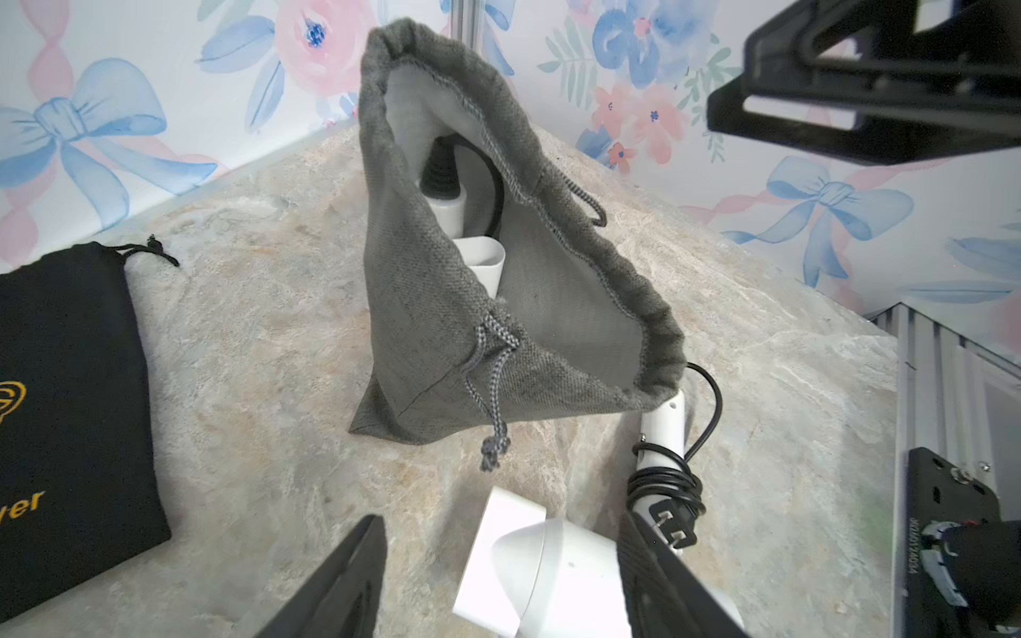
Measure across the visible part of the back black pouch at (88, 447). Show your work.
True size ≈ 23.9 cm
Opposite edges: (88, 243), (88, 578)
Size in the image = 578 - 243 = 335 px
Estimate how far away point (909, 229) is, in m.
0.416
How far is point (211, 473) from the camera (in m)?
0.251
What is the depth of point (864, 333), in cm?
42.8
